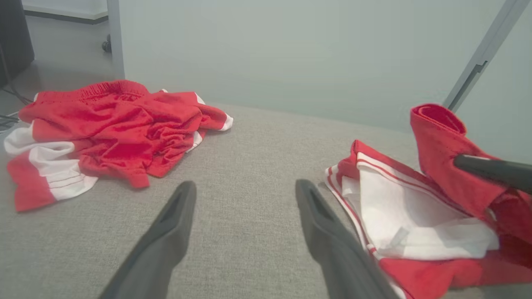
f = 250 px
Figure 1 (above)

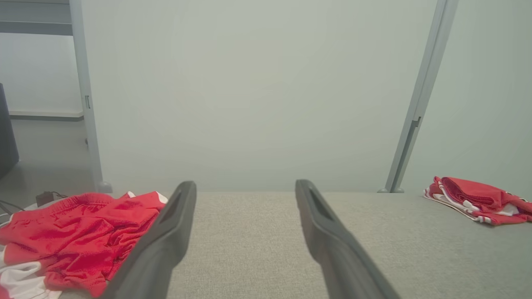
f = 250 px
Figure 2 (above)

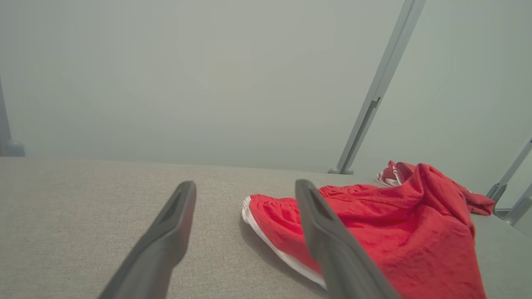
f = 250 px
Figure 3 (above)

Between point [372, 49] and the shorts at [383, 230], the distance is 0.662 meters.
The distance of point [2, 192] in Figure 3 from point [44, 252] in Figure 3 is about 0.126 meters.
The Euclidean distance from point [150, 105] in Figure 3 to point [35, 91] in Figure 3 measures 0.257 meters.
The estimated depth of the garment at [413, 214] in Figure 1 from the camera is 0.236 meters.
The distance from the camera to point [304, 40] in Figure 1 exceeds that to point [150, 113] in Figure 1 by 0.432 meters.
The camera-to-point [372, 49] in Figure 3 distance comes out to 0.765 meters.
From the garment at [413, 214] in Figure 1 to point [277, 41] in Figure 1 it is 0.585 meters.
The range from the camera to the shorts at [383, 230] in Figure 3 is 0.249 meters.
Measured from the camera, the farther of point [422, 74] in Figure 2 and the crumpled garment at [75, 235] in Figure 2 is point [422, 74] in Figure 2.
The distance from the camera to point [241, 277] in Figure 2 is 0.277 meters.
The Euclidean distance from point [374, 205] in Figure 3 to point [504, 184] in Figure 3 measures 1.486 meters.
